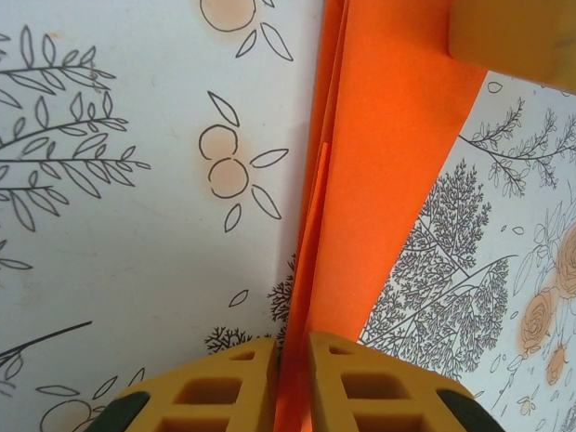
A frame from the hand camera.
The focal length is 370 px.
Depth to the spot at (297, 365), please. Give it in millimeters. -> Approximately 96 millimeters
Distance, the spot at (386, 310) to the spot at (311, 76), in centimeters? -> Approximately 7.3 centimeters
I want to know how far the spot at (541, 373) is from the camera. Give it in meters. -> Approximately 0.179 meters
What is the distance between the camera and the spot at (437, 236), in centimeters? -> Approximately 12.3 centimeters
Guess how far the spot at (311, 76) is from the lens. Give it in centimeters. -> Approximately 9.0 centimeters
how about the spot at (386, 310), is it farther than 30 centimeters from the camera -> No
